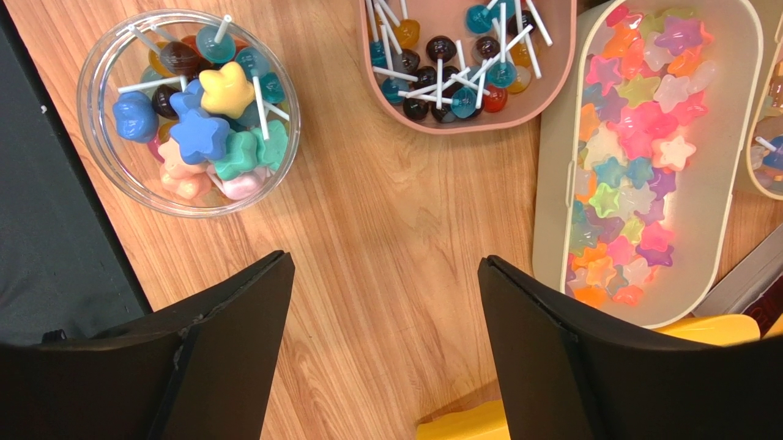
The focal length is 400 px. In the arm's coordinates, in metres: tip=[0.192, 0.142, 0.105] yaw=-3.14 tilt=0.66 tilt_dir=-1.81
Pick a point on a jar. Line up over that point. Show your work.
Jar: at (92, 137)
Spot straight below the gripper: (358, 209)
Gap right in the picture ≈ -0.109 m
Gap up in the picture ≈ 0.048 m
Picture right, in the arm's axes = (cos(yaw), sin(yaw)) = (cos(-3.14), sin(-3.14)) = (-1.000, -0.002)
Picture up, in the arm's axes = (-sin(yaw), cos(yaw)) = (0.002, -1.000)
Move = gap right · picture right + gap up · picture up = -0.109 · (-1.000, -0.002) + 0.048 · (0.002, -1.000) = (0.109, -0.048) m
New position = tip + move = (0.192, 0.142) + (0.109, -0.048) = (0.301, 0.094) m
Length of the move = √(0.109² + (-0.048)²) = 0.119 m
Lined up to begin with (within 0.02 m)? 0.119 ≥ 0.02, so no
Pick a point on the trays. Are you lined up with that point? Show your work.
Trays: at (552, 229)
Spot straight below the gripper: (358, 209)
Gap right in the picture ≈ 0.109 m
Gap up in the picture ≈ -0.010 m
Picture right, in the arm's axes = (cos(yaw), sin(yaw)) = (cos(-3.14), sin(-3.14)) = (-1.000, -0.002)
Picture up, in the arm's axes = (-sin(yaw), cos(yaw)) = (0.002, -1.000)
Move = gap right · picture right + gap up · picture up = 0.109 · (-1.000, -0.002) + (-0.010) · (0.002, -1.000) = (-0.109, 0.010) m
New position = tip + move = (0.192, 0.142) + (-0.109, 0.010) = (0.083, 0.152) m
Length of the move = √((-0.109)² + 0.010²) = 0.109 m
Lined up (within 0.02 m)? 0.109 ≥ 0.02, so no
